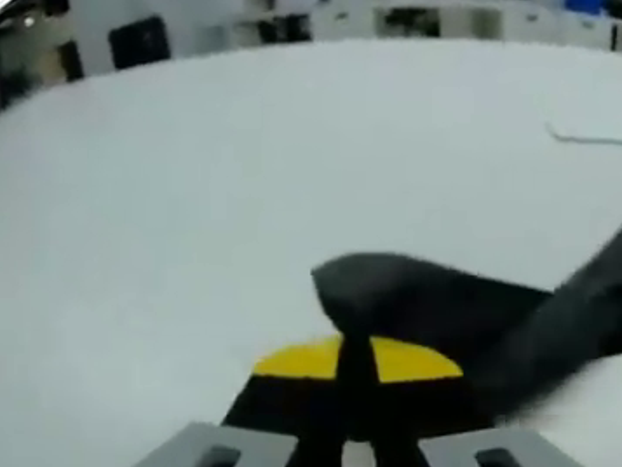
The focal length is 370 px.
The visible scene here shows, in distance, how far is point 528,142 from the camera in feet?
1.120

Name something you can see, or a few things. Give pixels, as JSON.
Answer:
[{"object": "grey sleeve", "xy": [567, 286]}]

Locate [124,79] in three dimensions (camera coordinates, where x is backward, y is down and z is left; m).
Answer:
(-0.950, -0.439, 0.578)

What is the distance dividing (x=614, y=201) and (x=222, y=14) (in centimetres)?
244.4

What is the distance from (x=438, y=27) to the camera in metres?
4.180

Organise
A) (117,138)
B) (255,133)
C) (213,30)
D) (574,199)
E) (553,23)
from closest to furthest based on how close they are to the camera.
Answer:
(574,199), (255,133), (117,138), (553,23), (213,30)

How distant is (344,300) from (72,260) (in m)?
0.280

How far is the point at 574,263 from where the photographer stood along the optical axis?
20.5 cm

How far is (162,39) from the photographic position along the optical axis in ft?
6.807

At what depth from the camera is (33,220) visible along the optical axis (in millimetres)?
358

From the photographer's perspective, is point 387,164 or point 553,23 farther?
point 553,23

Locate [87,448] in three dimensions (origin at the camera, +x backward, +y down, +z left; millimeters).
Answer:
(-153, 124, 127)

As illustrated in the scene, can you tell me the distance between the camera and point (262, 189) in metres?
0.339

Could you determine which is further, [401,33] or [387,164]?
[401,33]

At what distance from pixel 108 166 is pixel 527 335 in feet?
1.616

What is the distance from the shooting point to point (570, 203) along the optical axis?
25.4 centimetres

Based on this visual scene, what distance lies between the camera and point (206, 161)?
0.406 m

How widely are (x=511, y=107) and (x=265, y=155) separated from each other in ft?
1.074
